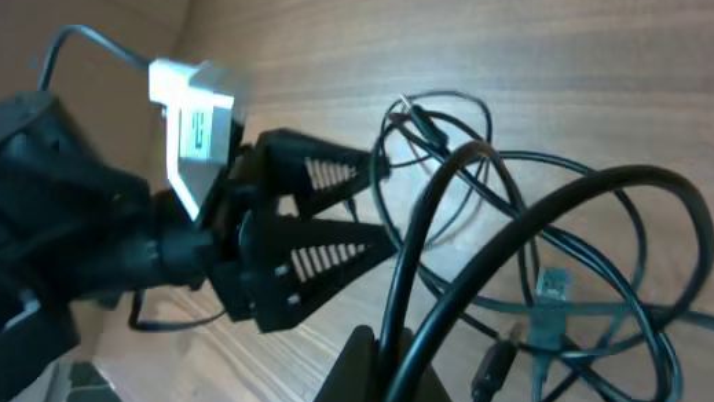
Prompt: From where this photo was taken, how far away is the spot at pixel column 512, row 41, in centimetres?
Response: about 40.2 centimetres

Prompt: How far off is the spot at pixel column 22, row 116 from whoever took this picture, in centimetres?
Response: about 21.9 centimetres

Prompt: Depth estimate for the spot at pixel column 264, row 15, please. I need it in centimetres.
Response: about 70.6 centimetres

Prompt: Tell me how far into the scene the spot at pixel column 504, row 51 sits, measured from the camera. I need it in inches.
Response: about 16.1 inches

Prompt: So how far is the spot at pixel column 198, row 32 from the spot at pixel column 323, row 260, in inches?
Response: about 30.2 inches

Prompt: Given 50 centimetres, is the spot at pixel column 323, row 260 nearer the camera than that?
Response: yes

